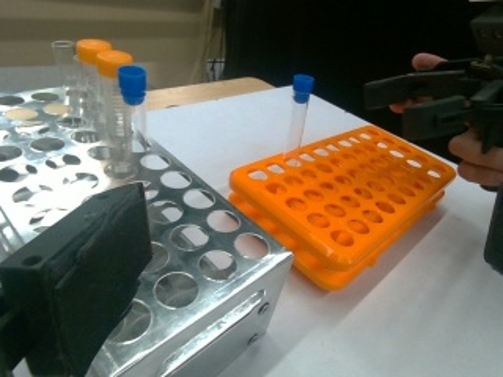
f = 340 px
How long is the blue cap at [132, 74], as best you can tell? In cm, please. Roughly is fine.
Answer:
Approx. 2 centimetres
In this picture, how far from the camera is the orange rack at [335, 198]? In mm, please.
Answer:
Approx. 284 millimetres
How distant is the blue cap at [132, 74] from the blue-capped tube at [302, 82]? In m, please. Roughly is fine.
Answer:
Approx. 0.13 metres
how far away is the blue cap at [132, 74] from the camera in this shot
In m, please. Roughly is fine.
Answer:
Approx. 0.20 metres
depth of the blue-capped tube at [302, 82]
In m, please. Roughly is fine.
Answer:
Approx. 0.27 metres
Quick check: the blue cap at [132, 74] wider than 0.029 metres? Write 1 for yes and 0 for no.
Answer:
0
